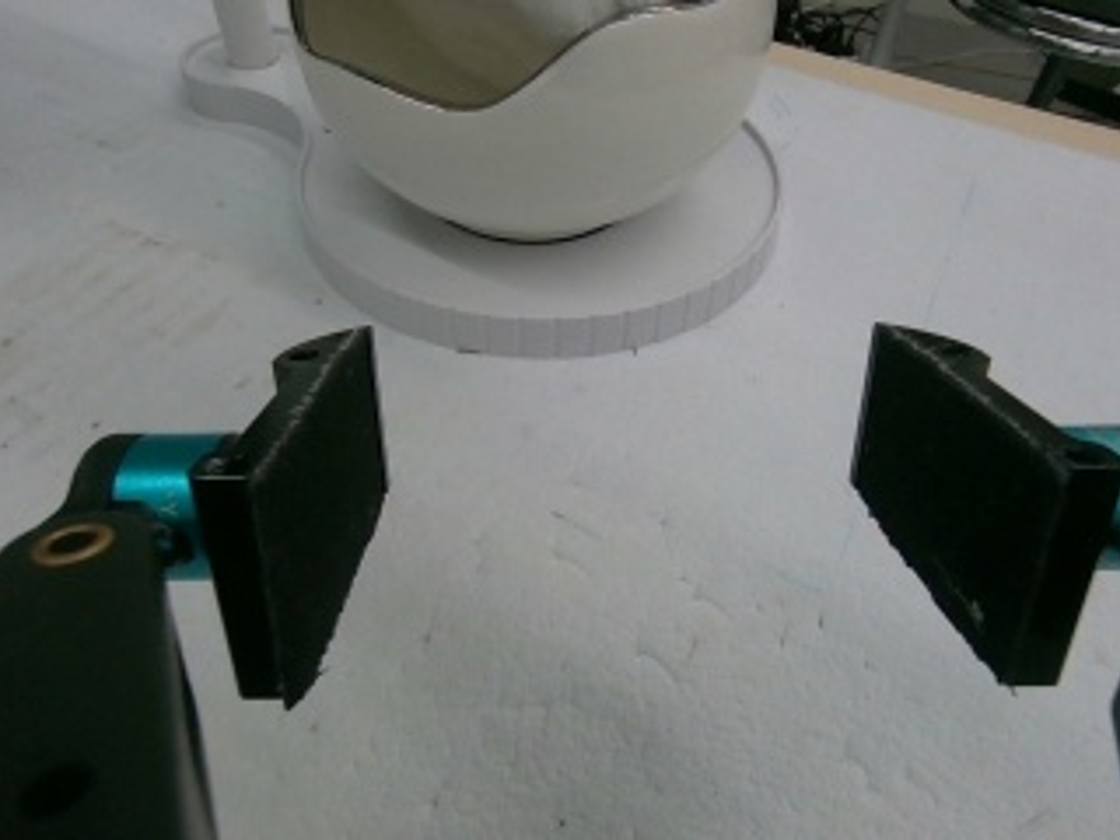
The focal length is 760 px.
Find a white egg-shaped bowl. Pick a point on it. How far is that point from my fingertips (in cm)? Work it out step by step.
Where the fingertips would meet: pixel (619, 463), depth ≈ 11.2 cm
White egg-shaped bowl: pixel (537, 166), depth ≈ 18.7 cm
Forward = object depth − fingertip depth = 18.7 − 11.2 = 7.5 cm
Right of the fingertips ≈ -1.4 cm
Down from the fingertips ≈ -6.9 cm
Total distance = √(forward² + right² + down²) = √(7.5² + (-1.4)² + (-6.9)²) = 10.3 cm
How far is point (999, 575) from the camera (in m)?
0.082
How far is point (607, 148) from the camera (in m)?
0.185
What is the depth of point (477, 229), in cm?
22.0
